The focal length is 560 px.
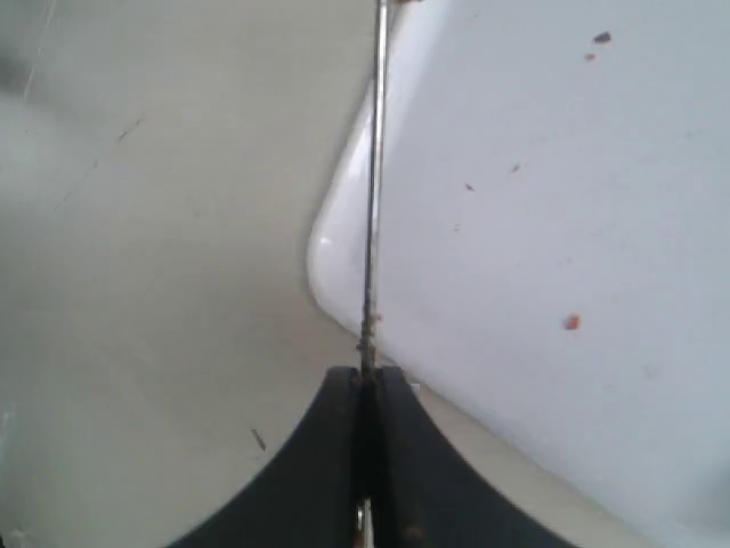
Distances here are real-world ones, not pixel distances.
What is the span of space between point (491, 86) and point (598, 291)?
8.7 centimetres

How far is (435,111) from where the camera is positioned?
0.226 meters

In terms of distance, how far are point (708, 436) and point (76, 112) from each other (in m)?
0.571

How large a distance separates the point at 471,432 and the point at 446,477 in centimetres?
11.9

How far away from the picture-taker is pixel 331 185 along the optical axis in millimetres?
250

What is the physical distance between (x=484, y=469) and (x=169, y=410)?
0.205m

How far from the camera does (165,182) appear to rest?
386 millimetres

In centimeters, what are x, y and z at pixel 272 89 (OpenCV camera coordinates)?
(-5.1, -9.1, 31.8)

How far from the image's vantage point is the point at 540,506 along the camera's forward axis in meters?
0.169

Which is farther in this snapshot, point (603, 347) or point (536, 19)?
point (536, 19)

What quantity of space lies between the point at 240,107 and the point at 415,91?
141 mm

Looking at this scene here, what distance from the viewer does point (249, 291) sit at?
29.4cm

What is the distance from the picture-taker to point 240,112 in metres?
0.336

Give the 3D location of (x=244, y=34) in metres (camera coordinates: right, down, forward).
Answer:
(-0.074, -0.135, 0.352)

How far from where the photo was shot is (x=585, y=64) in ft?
0.607

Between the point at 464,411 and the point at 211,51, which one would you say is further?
the point at 211,51

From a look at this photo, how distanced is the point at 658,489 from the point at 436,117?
147mm

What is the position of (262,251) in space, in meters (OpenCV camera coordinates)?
(-0.052, 0.000, 0.292)

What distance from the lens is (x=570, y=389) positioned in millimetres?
168

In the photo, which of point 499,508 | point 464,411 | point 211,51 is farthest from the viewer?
point 211,51

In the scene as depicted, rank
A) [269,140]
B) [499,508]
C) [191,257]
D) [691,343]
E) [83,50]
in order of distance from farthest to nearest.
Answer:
[83,50] → [191,257] → [269,140] → [691,343] → [499,508]

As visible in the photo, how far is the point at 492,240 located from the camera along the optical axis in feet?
0.644

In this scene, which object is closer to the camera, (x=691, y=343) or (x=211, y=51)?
(x=691, y=343)
